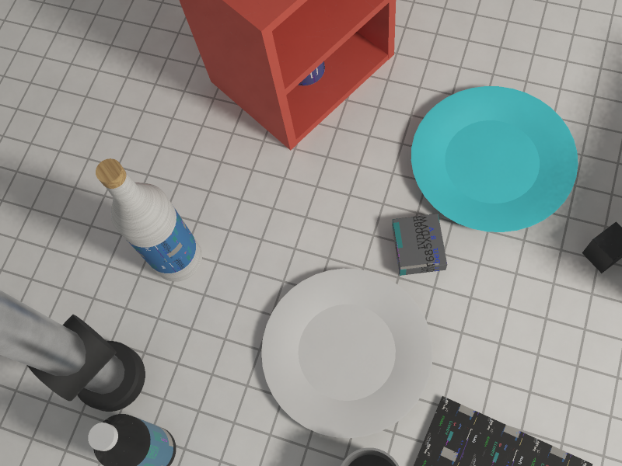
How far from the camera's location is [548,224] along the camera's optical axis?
3.482 ft

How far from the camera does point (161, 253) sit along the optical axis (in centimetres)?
96.9

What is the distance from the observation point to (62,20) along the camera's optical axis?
4.194 ft

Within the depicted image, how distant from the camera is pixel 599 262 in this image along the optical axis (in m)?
1.012

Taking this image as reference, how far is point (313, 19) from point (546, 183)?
16.57 inches

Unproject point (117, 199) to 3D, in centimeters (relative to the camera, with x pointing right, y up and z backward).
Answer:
(-22.9, 4.0, -85.3)

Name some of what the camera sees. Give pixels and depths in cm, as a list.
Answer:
- block [606, 248]: 98.2 cm

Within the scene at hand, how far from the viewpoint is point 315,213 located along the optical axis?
3.611 feet

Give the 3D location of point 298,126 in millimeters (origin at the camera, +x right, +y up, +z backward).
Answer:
(-19, 168, -1141)

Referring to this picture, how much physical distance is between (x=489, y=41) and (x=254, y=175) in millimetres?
446

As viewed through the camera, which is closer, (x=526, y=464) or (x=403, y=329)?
(x=526, y=464)

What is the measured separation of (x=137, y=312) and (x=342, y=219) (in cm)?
33.6

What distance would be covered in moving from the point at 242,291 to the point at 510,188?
0.430 metres

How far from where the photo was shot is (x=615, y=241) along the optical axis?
3.229 ft

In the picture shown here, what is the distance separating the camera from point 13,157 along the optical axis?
1185 millimetres

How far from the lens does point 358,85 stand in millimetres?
1169

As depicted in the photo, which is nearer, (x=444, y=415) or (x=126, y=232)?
(x=126, y=232)

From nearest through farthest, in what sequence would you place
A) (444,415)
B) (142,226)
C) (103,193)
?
(142,226) → (444,415) → (103,193)
